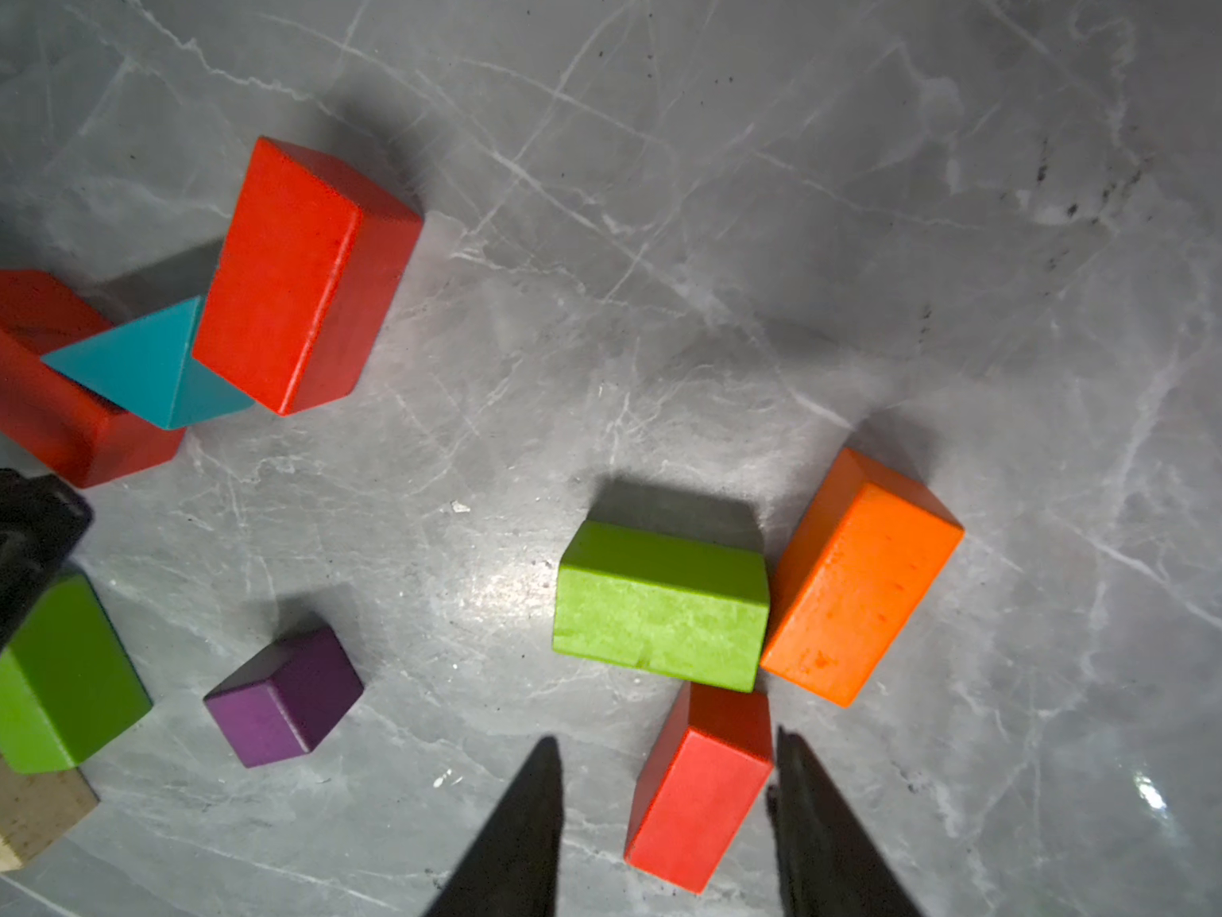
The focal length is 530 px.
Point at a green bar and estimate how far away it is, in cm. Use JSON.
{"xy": [661, 608], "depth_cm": 15.4}
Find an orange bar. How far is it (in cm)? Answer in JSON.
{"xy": [859, 575], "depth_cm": 14.4}
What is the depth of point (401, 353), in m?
0.171
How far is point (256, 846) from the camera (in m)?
0.246
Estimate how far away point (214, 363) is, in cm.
14.6
